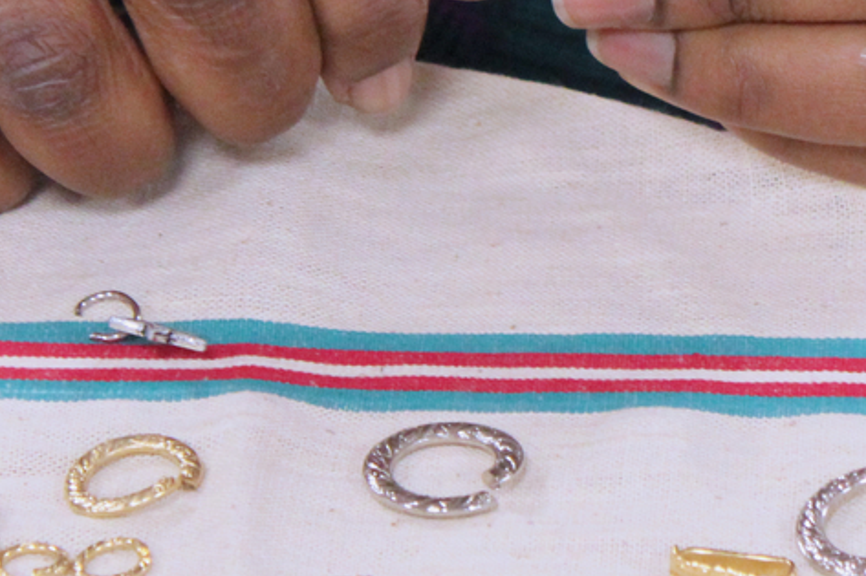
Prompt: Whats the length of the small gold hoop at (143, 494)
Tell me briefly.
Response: About 1.8 cm, I think.

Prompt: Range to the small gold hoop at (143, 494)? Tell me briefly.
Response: About 29.1 cm.

